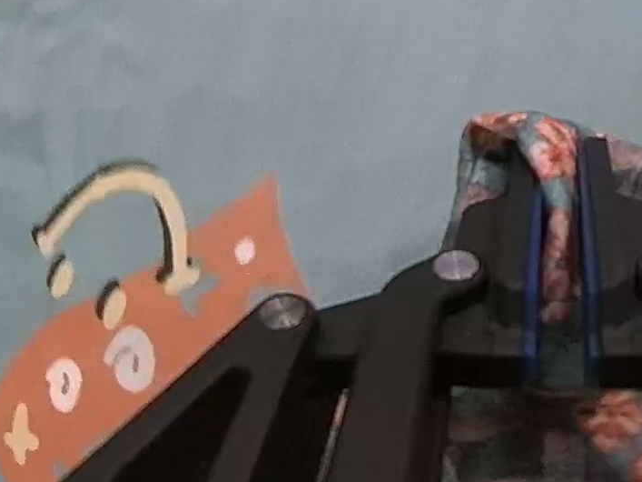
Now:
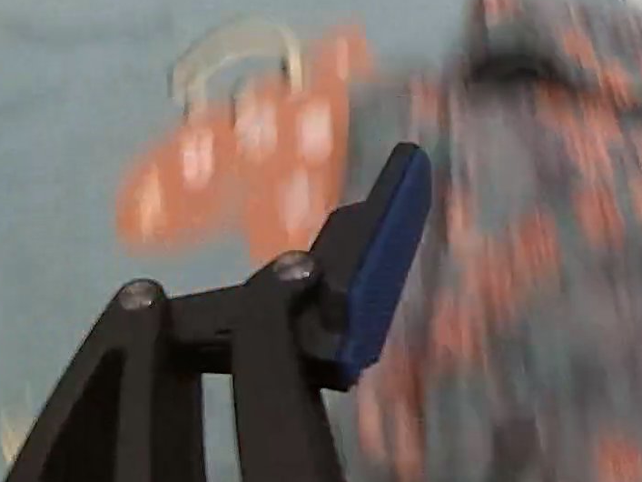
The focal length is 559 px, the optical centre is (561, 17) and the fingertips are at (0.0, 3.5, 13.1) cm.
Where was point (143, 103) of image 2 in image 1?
[11, 261]
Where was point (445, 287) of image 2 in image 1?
out of view
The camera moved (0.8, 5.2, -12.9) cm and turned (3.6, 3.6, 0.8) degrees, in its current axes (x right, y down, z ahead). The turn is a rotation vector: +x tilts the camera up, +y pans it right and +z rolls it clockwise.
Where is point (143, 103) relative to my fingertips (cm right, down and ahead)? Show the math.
Match in image 1: (11, 261)
Lens distortion: too large to triangulate
Estimated depth ≈ 21.5 cm
Right of the camera ≈ -20.5 cm
Down from the camera ≈ 4.2 cm
Offset = (right, down, depth) - fingertips = (-20.5, 4.2, 21.5) - (0.0, 3.5, 13.1) = (-20.5, 0.7, 8.4) cm
Would closing now pinch that exact spot? no
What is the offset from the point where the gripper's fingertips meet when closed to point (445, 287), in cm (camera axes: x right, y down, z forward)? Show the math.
Match in image 1: out of view, so can't triangulate
Estimated depth ≈ 15.7 cm
Right of the camera ≈ -3.6 cm
Down from the camera ≈ 8.4 cm
Offset = (right, down, depth) - fingertips = (-3.6, 8.4, 15.7) - (0.0, 3.5, 13.1) = (-3.6, 4.9, 2.6) cm
Would closing now pinch that exact spot? no
